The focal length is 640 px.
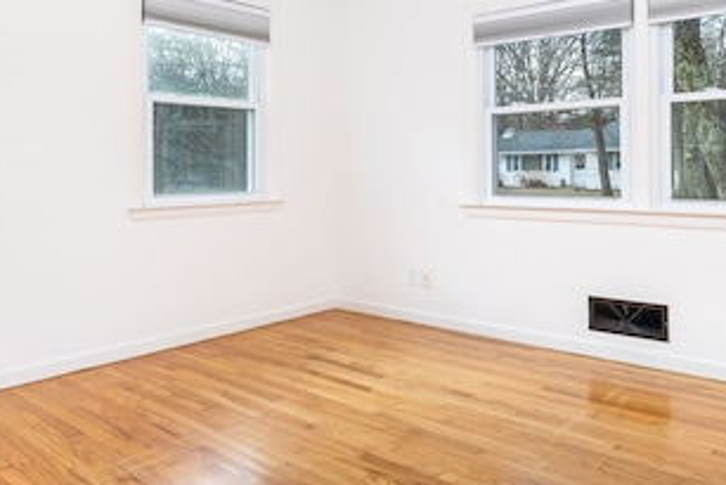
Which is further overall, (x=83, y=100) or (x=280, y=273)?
(x=280, y=273)

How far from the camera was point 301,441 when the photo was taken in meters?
2.81

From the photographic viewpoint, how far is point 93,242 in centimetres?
368

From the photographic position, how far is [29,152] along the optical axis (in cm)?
336

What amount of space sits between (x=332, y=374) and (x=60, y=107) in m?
2.11

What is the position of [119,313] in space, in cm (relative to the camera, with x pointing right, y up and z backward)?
(-145, -40, -385)

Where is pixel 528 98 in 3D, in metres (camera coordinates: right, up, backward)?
(1.10, 0.97, -4.23)

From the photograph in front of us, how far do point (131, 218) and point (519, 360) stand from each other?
2452 millimetres

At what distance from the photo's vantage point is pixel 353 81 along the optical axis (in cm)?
501

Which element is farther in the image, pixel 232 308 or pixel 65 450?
pixel 232 308

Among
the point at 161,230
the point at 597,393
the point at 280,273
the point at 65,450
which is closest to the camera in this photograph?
the point at 65,450

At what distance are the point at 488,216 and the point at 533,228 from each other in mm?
330

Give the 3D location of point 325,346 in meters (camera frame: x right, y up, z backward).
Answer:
(-0.25, -0.64, -4.19)

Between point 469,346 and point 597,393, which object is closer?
point 597,393

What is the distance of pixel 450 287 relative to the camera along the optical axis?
461 cm

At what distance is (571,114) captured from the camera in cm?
405

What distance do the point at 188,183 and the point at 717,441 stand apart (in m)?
3.23

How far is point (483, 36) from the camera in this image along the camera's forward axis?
13.9ft

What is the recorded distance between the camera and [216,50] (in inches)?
169

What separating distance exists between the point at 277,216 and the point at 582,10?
2496 millimetres

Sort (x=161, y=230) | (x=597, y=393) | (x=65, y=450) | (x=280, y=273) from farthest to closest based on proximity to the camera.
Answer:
(x=280, y=273) > (x=161, y=230) > (x=597, y=393) > (x=65, y=450)

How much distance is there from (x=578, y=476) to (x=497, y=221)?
2.07 meters

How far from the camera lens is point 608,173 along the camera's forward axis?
12.9 ft
